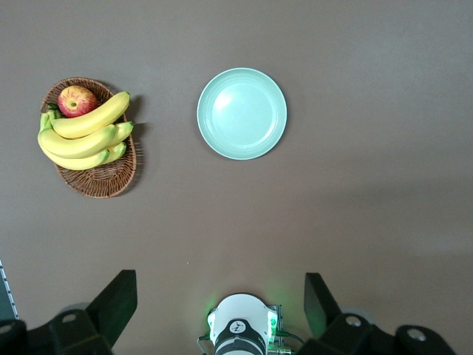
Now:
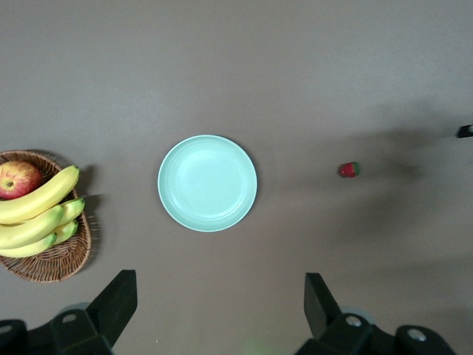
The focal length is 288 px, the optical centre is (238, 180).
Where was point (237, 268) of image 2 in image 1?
[264, 199]
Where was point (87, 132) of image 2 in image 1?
[137, 64]
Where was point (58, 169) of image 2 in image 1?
[112, 95]
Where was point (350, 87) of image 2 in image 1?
[381, 26]
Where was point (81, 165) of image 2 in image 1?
[131, 94]
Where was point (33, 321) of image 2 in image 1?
[85, 235]
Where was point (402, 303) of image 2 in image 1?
[420, 244]
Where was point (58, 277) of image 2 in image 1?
[107, 194]
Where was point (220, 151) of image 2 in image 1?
[254, 86]
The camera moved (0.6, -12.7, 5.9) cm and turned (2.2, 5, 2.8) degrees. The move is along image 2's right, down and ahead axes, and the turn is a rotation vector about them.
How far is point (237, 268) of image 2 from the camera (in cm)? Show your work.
In image 1: (264, 199)
Lens distortion: small
Corrected for the turn = (264, 199) rotated by (-2.2, -5, -2.8) degrees = (240, 209)
Shift in y = 209 − 268 = -59 px
Pixels from centre = 209 − 180 = 29 px
Depth = (focal length × move down − pixels from centre × move ahead) / shift = (288 × (-12.7) − 29 × 5.9) / (-59) = (-3657.6 − 171.1) / (-59) = -3828.7 / (-59) = 64.9 cm
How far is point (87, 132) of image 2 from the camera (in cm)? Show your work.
In image 1: (137, 64)
Lens distortion: small
Corrected for the turn = (137, 64) rotated by (-2.2, -5, -2.8) degrees = (104, 79)
Shift in y = 79 − 132 = -53 px
Pixels from centre = 79 − 180 = -101 px
Depth = (focal length × move down − pixels from centre × move ahead) / shift = (288 × (-12.7) − (-101) × 5.9) / (-53) = (-3657.6 − (-595.9)) / (-53) = -3061.7 / (-53) = 57.8 cm
